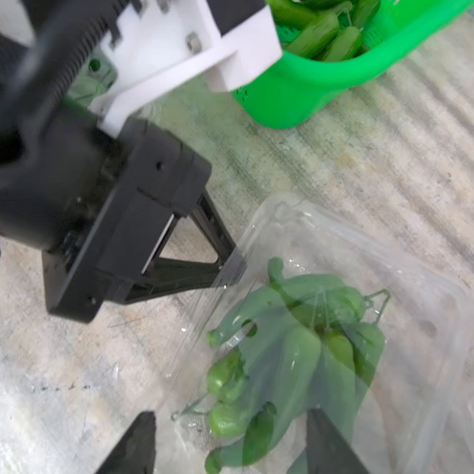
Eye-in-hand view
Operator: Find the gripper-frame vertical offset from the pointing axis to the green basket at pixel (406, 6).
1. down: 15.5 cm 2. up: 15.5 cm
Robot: 2
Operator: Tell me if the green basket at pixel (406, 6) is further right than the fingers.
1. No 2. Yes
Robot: 2
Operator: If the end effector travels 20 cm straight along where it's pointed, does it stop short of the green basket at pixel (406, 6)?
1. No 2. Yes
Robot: 2
